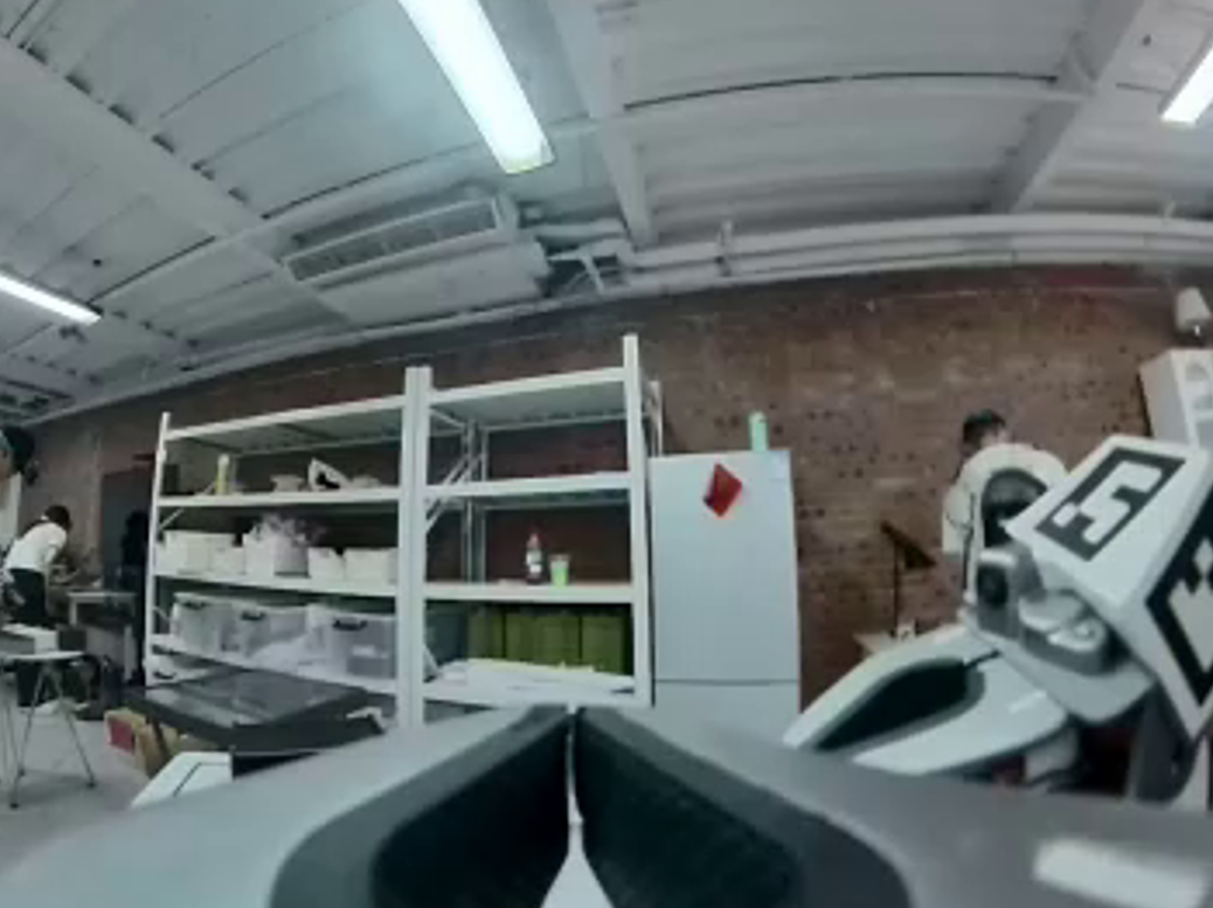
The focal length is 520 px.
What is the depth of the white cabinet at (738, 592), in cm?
188.8
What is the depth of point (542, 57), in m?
1.695
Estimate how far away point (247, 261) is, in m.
2.913
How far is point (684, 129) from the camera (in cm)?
204.0
